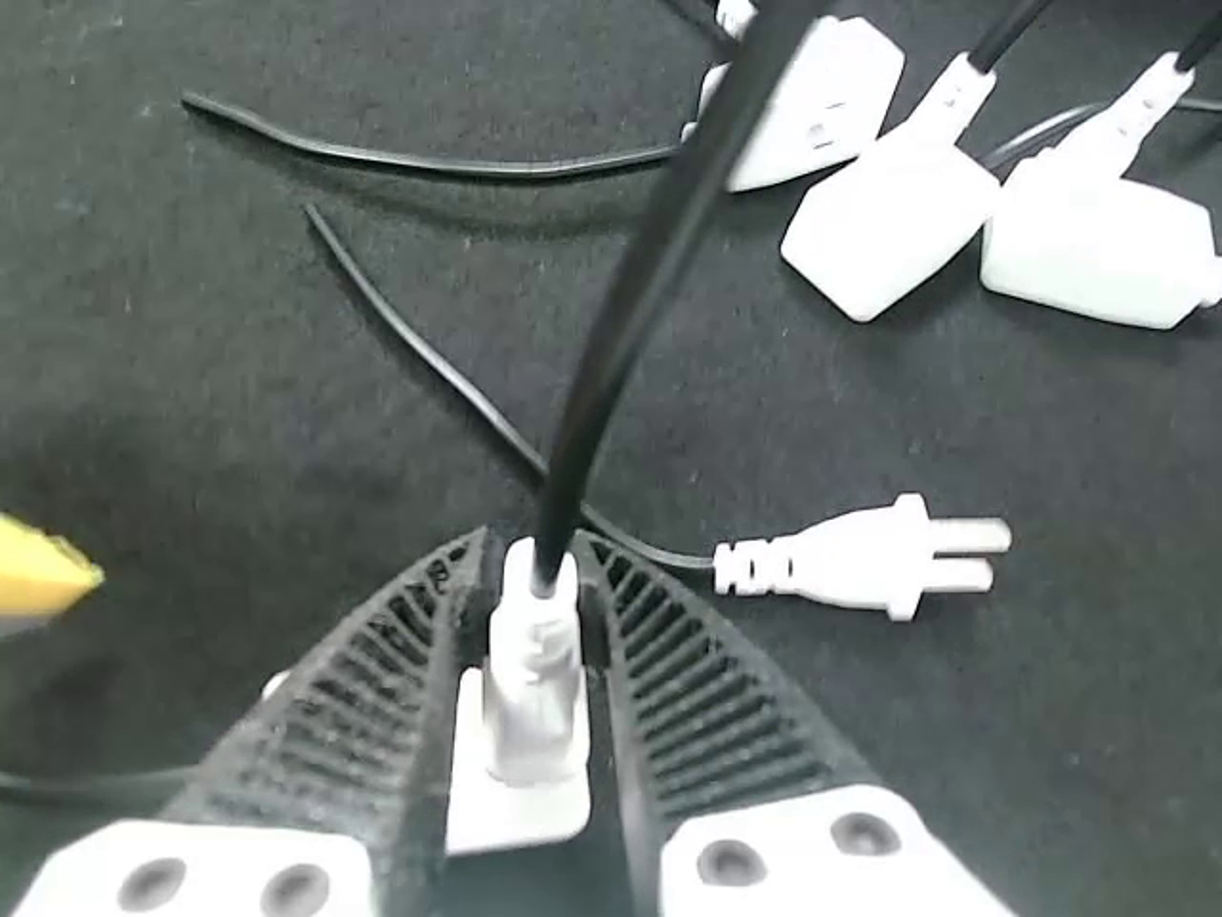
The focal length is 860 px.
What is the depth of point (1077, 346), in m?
0.212
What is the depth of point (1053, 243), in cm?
20.5
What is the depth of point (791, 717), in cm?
9.1
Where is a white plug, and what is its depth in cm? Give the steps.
Pixel: (867, 558)
Endpoints: (775, 593), (1009, 529)
Size in pixels = √((1009 - 775)² + (593 - 529)²) = 243 px
Actual size ≈ 4.4 cm
Depth = focal length × actual size / size in pixels = 860 × 4.4 / 243 = 15.6 cm
